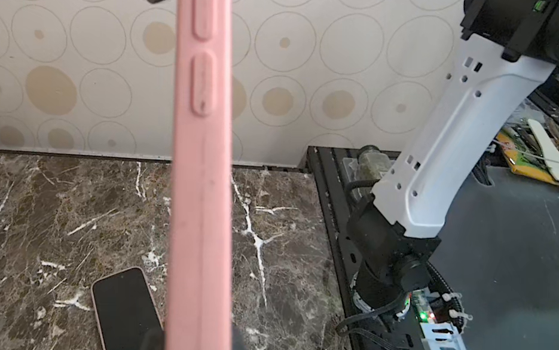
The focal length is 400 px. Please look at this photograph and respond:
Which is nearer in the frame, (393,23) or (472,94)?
(472,94)

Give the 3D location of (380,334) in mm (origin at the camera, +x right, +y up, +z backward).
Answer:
(113, -175, -551)

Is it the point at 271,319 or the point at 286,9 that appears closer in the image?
the point at 271,319

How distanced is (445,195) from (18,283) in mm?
539

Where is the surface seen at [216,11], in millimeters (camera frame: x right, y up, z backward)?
(-12, 29, -73)

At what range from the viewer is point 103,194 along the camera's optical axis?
657mm

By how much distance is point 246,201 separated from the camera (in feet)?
2.279

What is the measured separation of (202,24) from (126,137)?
2.549 ft

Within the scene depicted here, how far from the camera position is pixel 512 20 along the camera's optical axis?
1.213 feet

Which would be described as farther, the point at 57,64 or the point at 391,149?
the point at 391,149

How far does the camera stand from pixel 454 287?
63.1 cm

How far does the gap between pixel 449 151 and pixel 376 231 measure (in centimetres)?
11.6

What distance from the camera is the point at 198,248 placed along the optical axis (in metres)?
0.068

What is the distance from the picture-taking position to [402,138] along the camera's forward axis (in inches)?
33.05

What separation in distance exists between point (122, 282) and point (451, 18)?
641 millimetres

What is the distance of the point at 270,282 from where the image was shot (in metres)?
0.589

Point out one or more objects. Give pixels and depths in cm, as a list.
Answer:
- pink silicone phone case (199,134): 7.0 cm

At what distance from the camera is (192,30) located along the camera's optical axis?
0.235 ft
